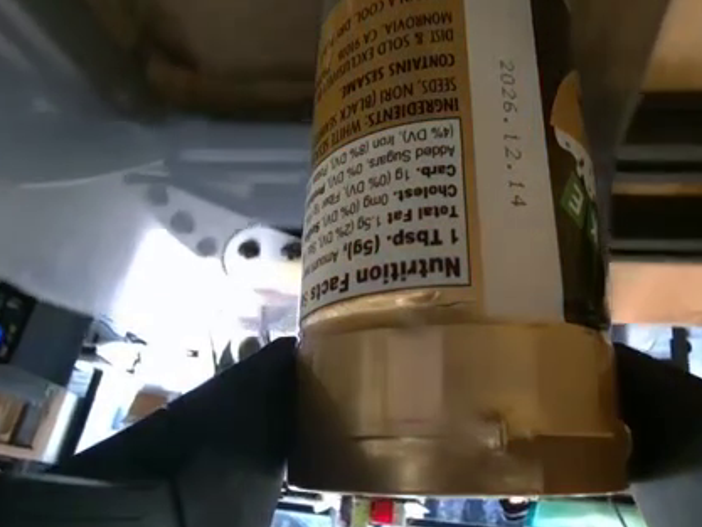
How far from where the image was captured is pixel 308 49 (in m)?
0.17

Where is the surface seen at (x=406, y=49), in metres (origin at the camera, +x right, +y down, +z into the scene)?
(0.010, -0.038, 0.095)

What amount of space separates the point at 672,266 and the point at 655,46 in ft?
0.40

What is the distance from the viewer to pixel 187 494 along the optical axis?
0.208ft

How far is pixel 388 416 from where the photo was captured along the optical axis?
0.08 m

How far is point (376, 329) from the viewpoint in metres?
0.08

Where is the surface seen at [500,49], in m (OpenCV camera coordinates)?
(0.026, -0.037, 0.094)

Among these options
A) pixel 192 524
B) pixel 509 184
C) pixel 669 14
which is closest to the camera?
pixel 192 524

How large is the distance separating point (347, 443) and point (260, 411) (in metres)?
0.01

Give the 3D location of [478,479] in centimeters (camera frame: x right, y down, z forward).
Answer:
(1.7, 2.9, 7.2)

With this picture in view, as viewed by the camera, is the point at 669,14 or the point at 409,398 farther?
the point at 669,14

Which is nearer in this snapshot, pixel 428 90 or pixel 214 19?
pixel 428 90

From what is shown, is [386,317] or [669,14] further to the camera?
[669,14]

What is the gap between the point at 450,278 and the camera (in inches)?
3.17

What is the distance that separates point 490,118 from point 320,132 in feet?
0.11

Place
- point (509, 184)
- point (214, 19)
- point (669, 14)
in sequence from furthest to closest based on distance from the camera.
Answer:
1. point (214, 19)
2. point (669, 14)
3. point (509, 184)

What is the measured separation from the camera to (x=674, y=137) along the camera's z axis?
0.502 feet

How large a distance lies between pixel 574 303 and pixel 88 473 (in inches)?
2.71

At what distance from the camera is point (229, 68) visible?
17.9 cm

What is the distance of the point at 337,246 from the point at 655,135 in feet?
0.39

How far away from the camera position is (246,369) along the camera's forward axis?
0.299ft

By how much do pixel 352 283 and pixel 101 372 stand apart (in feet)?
14.06

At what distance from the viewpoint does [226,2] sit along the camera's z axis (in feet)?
0.52
